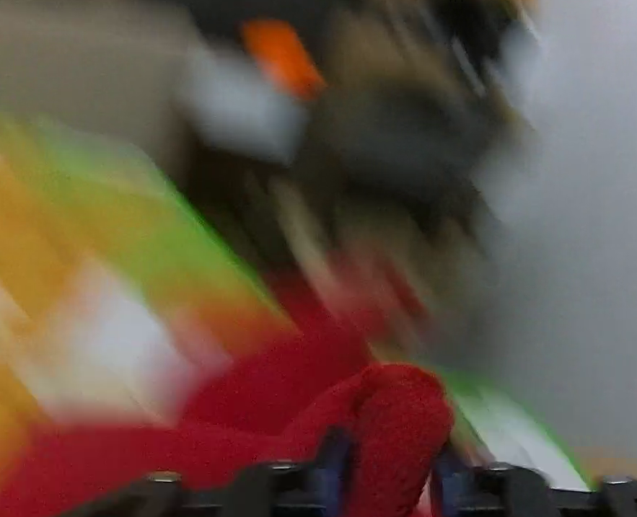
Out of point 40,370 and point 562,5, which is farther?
point 562,5

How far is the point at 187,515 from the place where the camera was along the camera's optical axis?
0.285ft

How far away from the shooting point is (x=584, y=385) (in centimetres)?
101.9

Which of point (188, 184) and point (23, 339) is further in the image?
point (188, 184)

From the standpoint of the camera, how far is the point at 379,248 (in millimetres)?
1149

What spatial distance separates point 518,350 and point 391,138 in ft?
2.107

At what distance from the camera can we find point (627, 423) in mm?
872

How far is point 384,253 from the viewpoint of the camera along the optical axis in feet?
3.788

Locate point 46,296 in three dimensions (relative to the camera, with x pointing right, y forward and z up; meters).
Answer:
(-0.267, 0.481, -0.031)

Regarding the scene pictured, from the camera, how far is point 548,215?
1300mm

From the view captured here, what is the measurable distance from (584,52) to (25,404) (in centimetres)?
146.8

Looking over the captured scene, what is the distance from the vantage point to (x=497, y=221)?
1.551 m

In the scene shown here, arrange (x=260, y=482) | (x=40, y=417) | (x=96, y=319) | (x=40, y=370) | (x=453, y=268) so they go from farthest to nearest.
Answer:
(x=453, y=268)
(x=96, y=319)
(x=40, y=370)
(x=40, y=417)
(x=260, y=482)

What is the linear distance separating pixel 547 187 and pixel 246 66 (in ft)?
2.769

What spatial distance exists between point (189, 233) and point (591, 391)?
2.768 feet

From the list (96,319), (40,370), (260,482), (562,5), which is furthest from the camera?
(562,5)

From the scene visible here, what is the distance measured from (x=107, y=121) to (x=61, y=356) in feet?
3.114

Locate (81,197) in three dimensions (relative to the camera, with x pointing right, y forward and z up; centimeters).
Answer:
(-29.3, 62.0, 8.0)

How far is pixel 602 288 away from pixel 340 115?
2.135ft

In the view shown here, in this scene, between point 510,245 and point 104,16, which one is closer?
point 104,16

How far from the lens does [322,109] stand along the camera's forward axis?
0.952 m

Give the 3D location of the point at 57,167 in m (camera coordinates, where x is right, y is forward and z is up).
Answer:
(-0.330, 0.619, 0.119)

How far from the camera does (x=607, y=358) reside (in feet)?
3.194
